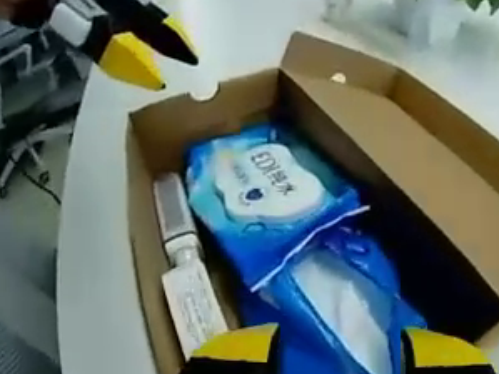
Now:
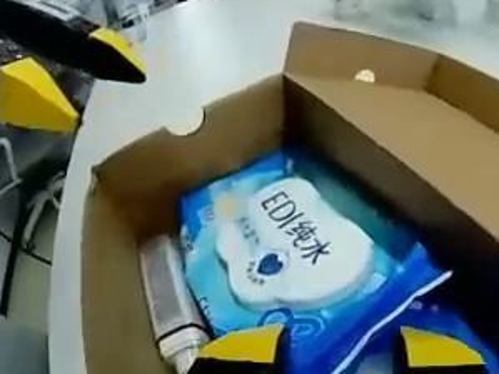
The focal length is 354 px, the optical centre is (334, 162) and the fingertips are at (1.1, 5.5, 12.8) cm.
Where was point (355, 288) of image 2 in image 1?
[309, 212]
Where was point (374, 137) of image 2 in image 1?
[339, 124]
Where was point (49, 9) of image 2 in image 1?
out of view
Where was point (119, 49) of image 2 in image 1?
[180, 35]
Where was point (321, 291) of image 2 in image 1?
[286, 212]
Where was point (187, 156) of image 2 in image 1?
[200, 116]
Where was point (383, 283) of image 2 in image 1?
[326, 208]
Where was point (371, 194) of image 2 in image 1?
[328, 158]
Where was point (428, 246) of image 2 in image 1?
[359, 191]
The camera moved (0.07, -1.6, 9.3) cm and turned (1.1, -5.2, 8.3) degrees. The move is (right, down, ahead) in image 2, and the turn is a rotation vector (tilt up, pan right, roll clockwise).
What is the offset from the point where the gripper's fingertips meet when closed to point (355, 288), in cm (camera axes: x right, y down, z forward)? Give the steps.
Same point in image 1: (309, 212)
Lens distortion: too large to triangulate
Depth by eye: about 15.0 cm
Right of the camera: about 0.9 cm
Down from the camera: about 5.6 cm
From the fingertips = (right, down, depth) - fingertips = (0.9, 5.6, 15.0) - (1.1, 5.5, 12.8) = (-0.2, 0.1, 2.2) cm
Is that point where the fingertips would close? no
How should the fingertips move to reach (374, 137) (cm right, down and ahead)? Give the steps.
Same point in image 1: (339, 124)
Lens distortion: small
With the camera's turn undone = (339, 124) rotated by (-1.1, 5.2, -8.3) degrees = (366, 128)
Disparity in y = 128 - 137 = -9 px, too small to triangulate
Depth by eye: about 16.7 cm
Right of the camera = (x - centre x) * depth / focal length = (374 - 334) * 16.7 / 354 = 1.9 cm
Down from the camera = (y - centre y) * depth / focal length = (137 - 162) * 16.7 / 354 = -1.2 cm
From the fingertips = (right, down, depth) - fingertips = (1.9, -1.2, 16.7) - (1.1, 5.5, 12.8) = (0.8, -6.7, 3.9) cm
Is that point where the fingertips would close? no
